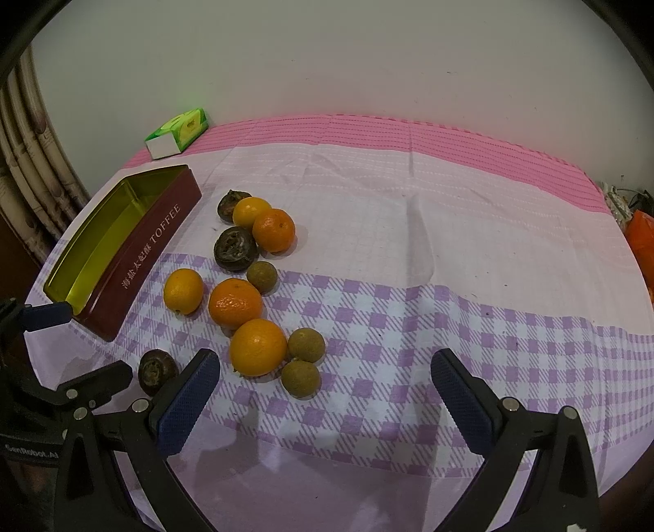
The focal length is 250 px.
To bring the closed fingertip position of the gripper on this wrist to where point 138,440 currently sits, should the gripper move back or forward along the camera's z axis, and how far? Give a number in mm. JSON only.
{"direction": "back", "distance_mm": 84}

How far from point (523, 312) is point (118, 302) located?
0.380m

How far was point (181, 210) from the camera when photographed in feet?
0.878

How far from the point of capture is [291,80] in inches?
14.98

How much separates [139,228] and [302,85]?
400 mm

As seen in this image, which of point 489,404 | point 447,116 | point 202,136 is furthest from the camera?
point 202,136

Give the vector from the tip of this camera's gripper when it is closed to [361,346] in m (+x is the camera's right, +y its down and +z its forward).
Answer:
(0.024, 0.011, 0.041)

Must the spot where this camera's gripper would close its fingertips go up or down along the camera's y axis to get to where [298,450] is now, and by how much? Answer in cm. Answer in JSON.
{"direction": "down", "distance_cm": 7.3}

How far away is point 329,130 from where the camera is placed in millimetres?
385

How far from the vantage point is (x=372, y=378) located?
0.513 ft

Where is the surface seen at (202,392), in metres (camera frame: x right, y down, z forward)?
(-0.050, 0.047, 0.087)

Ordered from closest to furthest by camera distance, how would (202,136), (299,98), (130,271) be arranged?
(130,271) < (299,98) < (202,136)

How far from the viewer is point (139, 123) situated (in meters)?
0.474

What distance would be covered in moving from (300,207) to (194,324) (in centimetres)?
15.9

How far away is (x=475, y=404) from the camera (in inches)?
2.57

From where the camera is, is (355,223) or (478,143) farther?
(478,143)

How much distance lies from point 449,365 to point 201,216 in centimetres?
29.2

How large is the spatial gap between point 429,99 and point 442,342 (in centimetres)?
44.2

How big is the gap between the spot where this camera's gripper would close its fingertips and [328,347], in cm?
4.5

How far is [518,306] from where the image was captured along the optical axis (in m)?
0.172

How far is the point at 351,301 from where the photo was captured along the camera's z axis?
0.191 meters

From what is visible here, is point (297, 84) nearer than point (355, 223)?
No

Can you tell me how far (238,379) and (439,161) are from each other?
0.357 m

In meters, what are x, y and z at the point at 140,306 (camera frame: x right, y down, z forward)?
(-0.187, 0.029, 0.204)

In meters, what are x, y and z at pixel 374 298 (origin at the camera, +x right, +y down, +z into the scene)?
(0.038, 0.016, 0.191)

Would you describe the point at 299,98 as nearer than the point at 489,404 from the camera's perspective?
No

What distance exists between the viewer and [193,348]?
6.93 inches
